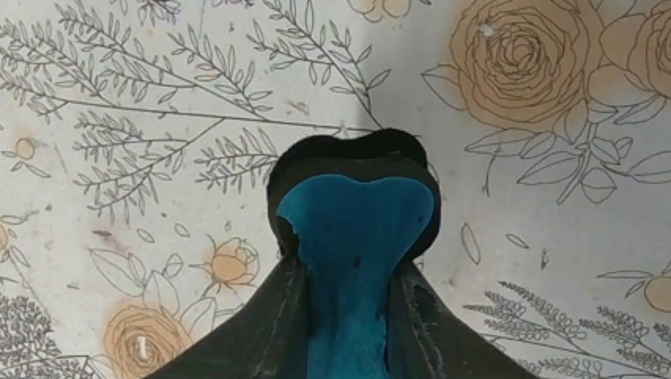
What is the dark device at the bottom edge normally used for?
Gripping and holding things
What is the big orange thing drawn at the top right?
Flower
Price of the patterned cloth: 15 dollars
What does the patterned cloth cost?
15 dollars
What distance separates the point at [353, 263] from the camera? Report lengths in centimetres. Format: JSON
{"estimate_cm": 13.4}
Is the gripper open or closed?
The gripper is partly open, with its fingers on either side of the blue object.
